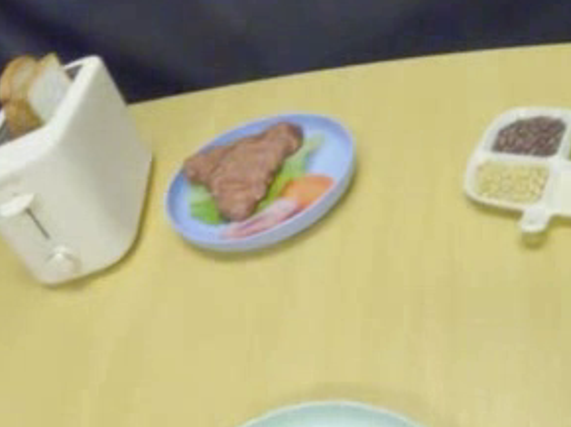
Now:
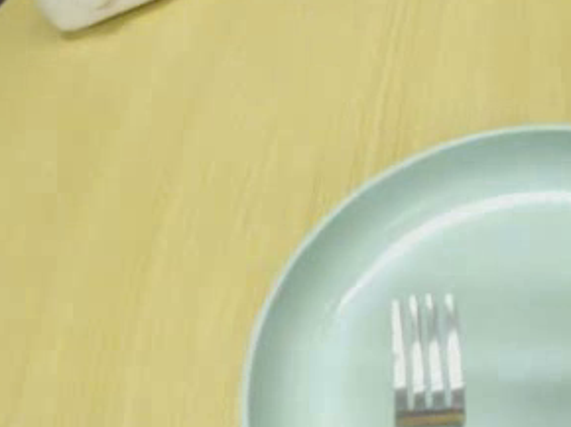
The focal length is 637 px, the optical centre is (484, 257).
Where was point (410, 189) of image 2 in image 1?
out of view
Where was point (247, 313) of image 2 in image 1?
out of view
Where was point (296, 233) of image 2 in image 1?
out of view
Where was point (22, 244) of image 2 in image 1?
out of view
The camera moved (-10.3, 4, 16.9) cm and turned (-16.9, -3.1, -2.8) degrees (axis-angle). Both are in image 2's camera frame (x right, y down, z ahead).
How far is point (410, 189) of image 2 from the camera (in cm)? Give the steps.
In image 1: out of view, so can't triangulate
Depth by eye ~ 23.3 cm
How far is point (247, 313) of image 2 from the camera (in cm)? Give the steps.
In image 1: out of view, so can't triangulate
Depth by eye ~ 24.2 cm
